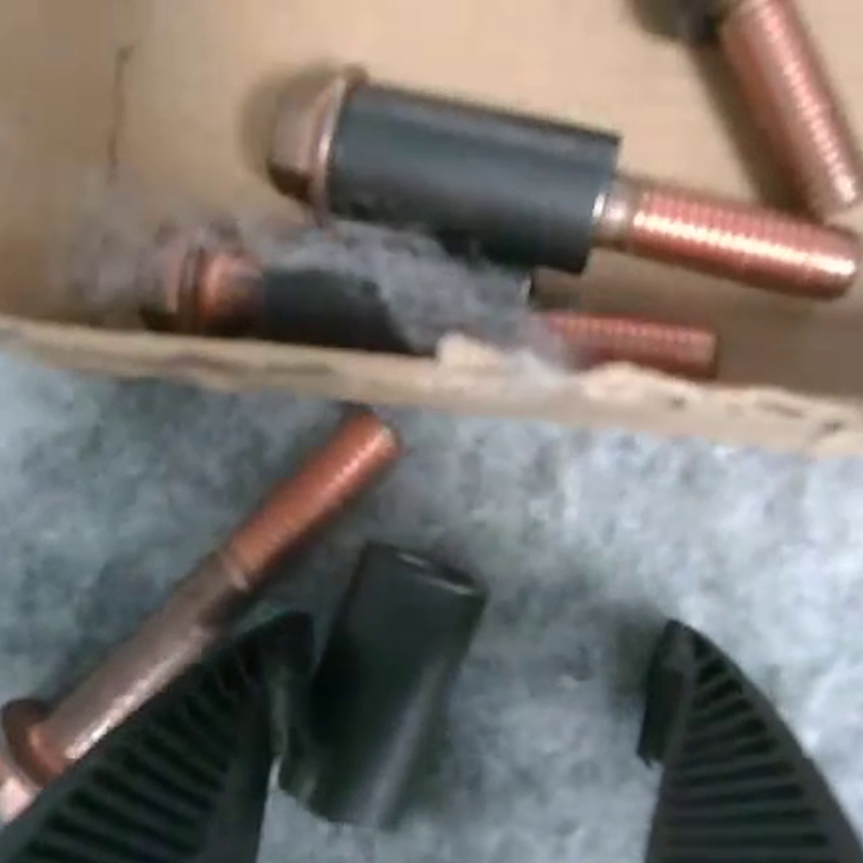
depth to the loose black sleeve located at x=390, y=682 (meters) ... 0.118
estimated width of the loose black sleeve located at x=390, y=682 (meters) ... 0.017
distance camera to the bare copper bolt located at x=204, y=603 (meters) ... 0.124
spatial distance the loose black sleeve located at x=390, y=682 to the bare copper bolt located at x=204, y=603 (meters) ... 0.028
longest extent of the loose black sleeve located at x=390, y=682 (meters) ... 0.037
